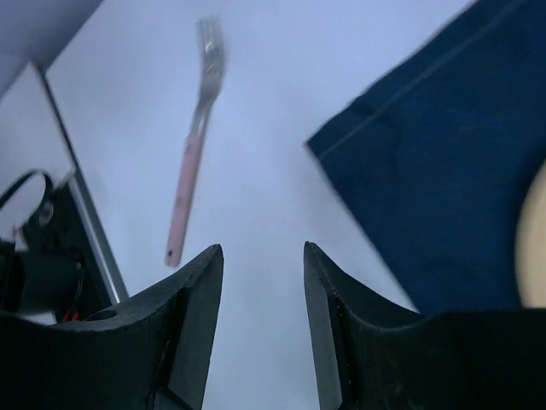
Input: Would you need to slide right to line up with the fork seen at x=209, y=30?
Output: No.
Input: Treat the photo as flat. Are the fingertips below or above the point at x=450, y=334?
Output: Above.
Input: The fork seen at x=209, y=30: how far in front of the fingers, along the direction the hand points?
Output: 0.245 m.
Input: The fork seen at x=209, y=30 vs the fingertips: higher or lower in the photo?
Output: Higher.
